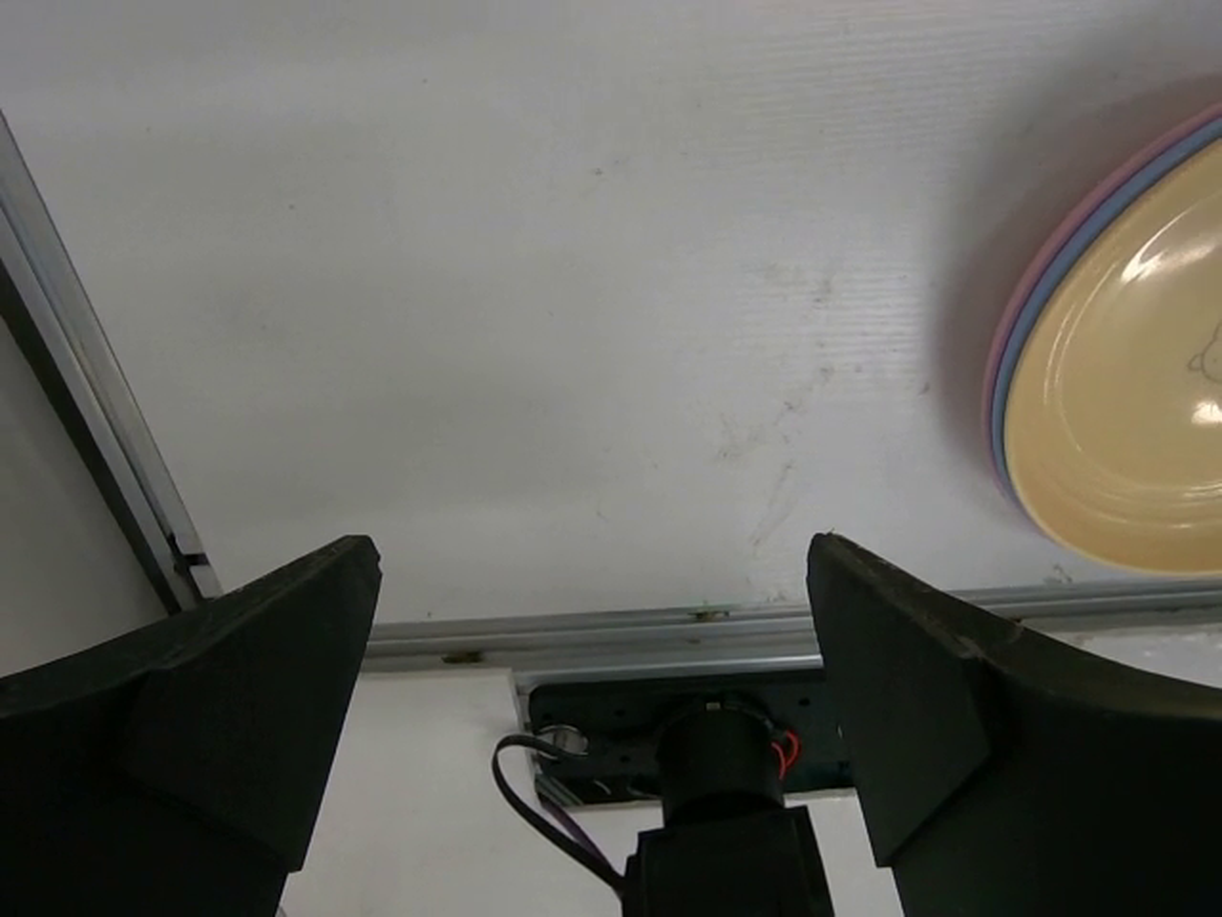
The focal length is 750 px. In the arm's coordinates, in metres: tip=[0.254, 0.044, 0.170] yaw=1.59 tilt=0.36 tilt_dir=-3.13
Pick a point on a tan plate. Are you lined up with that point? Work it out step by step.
Tan plate: pixel (1114, 409)
Spot straight below the gripper: (600, 301)
Offset right in the picture ≈ 0.198 m
Offset up in the picture ≈ -0.037 m
Picture right, in the arm's axes = (cos(yaw), sin(yaw)) = (cos(1.59), sin(1.59)) = (-0.019, 1.000)
Picture up, in the arm's axes = (-sin(yaw), cos(yaw)) = (-1.000, -0.019)
Move = offset right × picture right + offset up × picture up = 0.198 × (-0.019, 1.000) + (-0.037) × (-1.000, -0.019) = (0.033, 0.199) m
Goal = tip + move = (0.254, 0.044) + (0.033, 0.199) = (0.287, 0.243) m
Distance to move = √(0.033² + 0.199²) = 0.202 m
Lined up (within 0.02 m)? 0.202 ≥ 0.02, so no
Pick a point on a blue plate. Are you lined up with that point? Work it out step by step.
Blue plate: pixel (1173, 157)
Spot straight below the gripper: (600, 301)
Offset right in the picture ≈ 0.176 m
Offset up in the picture ≈ 0.056 m
Picture right, in the arm's axes = (cos(yaw), sin(yaw)) = (cos(1.59), sin(1.59)) = (-0.019, 1.000)
Picture up, in the arm's axes = (-sin(yaw), cos(yaw)) = (-1.000, -0.019)
Move = offset right × picture right + offset up × picture up = 0.176 × (-0.019, 1.000) + 0.056 × (-1.000, -0.019) = (-0.059, 0.175) m
Goal = tip + move = (0.254, 0.044) + (-0.059, 0.175) = (0.195, 0.219) m
Distance to move = √((-0.059)² + 0.175²) = 0.185 m
Lined up (within 0.02 m)? 0.185 ≥ 0.02, so no
